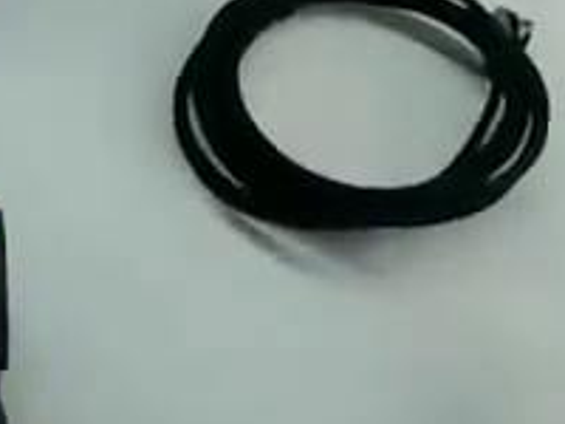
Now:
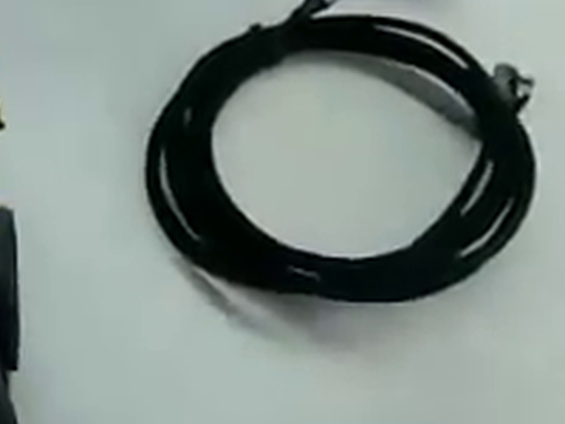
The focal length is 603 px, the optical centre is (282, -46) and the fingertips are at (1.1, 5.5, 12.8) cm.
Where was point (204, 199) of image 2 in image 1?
[242, 143]
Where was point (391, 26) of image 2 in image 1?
out of view
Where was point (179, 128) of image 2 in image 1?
[206, 79]
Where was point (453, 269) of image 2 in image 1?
[484, 194]
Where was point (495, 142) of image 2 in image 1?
[505, 80]
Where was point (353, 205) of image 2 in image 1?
[383, 141]
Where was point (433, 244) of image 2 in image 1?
[460, 173]
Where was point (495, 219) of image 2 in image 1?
[516, 146]
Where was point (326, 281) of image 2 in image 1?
[363, 212]
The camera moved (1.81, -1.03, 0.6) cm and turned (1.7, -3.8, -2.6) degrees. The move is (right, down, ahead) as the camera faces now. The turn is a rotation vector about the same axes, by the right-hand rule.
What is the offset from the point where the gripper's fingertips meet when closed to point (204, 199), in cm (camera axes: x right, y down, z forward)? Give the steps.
Match in image 1: (242, 143)
Lens distortion: large, but it has little effect on this depth
With the camera's turn undone = (242, 143) rotated by (-1.7, 3.8, 2.6) degrees = (273, 161)
Disparity in x = 273 - 204 = 69 px
Pixels from centre = 273 - 282 = -9 px
Depth = (focal length × move right - pixels from centre × move ahead) / disparity = (603 × 1.81 - (-9) × 0.6) / 69 = (1091.43 - (-5.4)) / 69 = 1096.83 / 69 = 15.9 cm
Right of the camera ≈ -2.2 cm
Down from the camera ≈ 6.9 cm
From the fingertips = (right, down, depth) - fingertips = (-2.2, 6.9, 15.9) - (1.1, 5.5, 12.8) = (-3.3, 1.4, 3.1) cm
Would closing now pinch that exact spot? no
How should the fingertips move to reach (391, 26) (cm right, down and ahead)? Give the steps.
Match in image 1: out of view, so can't triangulate
Depth by eye ≈ 23.4 cm
Right of the camera = (x - centre x) × depth / focal length = (391 - 282) × 23.4 / 603 = 4.2 cm
Down from the camera = (y - centre y) × depth / focal length = (26 - (-46)) × 23.4 / 603 = 2.8 cm
From the fingertips = (right, down, depth) - fingertips = (4.2, 2.8, 23.4) - (1.1, 5.5, 12.8) = (3.1, -2.7, 10.6) cm
Would closing now pinch that exact spot? no
